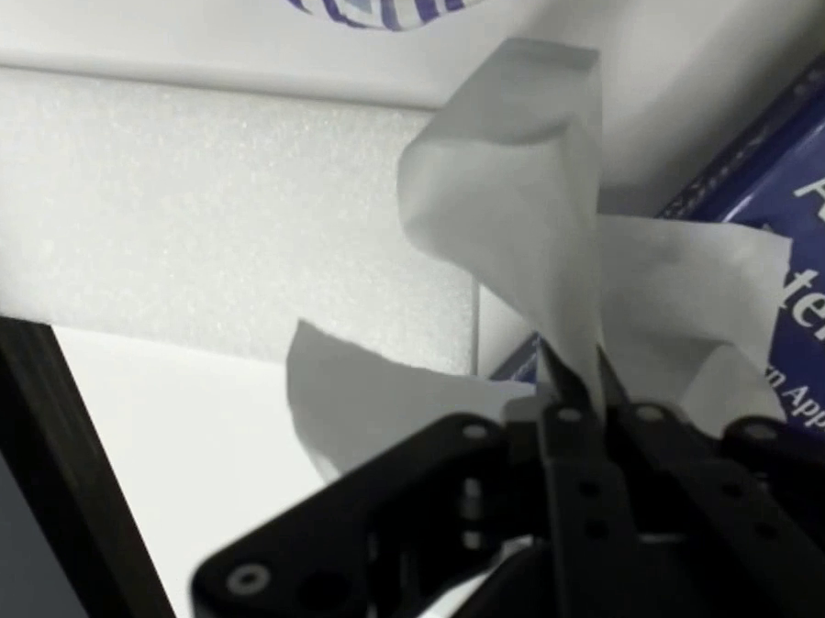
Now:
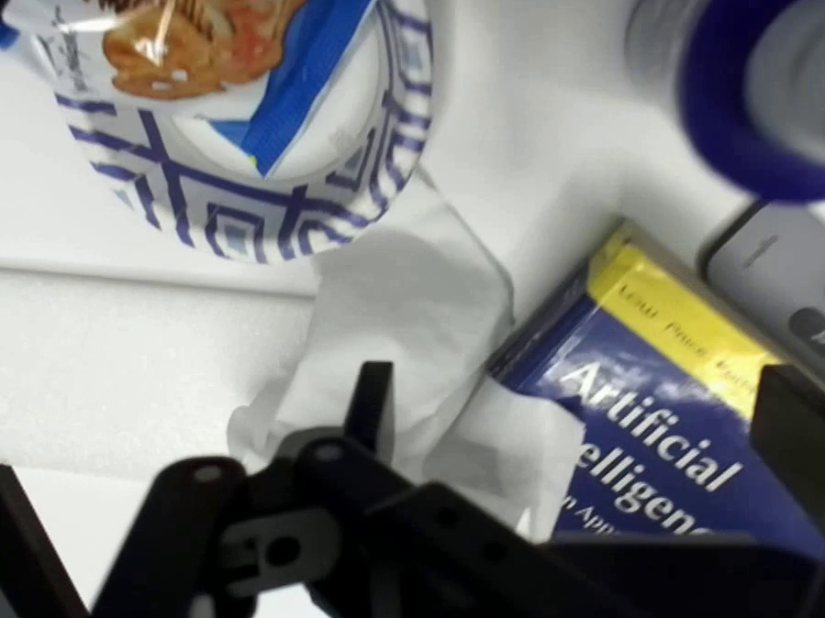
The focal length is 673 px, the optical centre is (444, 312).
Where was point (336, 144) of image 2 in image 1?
out of view
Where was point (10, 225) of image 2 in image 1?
[63, 6]
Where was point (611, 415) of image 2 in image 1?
out of view
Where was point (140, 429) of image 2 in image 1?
[207, 281]
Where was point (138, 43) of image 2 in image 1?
out of view
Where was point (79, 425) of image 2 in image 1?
[134, 275]
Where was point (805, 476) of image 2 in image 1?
on the gripper
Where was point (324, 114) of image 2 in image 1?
out of view
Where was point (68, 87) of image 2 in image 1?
out of view
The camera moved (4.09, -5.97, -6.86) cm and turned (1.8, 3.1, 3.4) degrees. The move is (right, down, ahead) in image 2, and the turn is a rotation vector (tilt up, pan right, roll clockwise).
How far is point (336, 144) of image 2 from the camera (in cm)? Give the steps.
In image 1: out of view, so can't triangulate
Depth by eye ≈ 28.2 cm
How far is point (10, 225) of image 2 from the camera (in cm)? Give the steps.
In image 1: (63, 6)
Lens distortion: small
Without the rotation = (63, 6) rotated by (-1.8, -3.1, -3.4) degrees = (1, 46)
Disparity in y = 46 - 225 = -179 px
Pixels from centre = 46 - 312 = -266 px
Depth = (focal length · move down - pixels from centre · move ahead) / disparity = (673 · (-5.97) - (-266) · (-6.86)) / (-179) = (-4017.81 - 1824.76) / (-179) = -5842.57 / (-179) = 32.6 cm
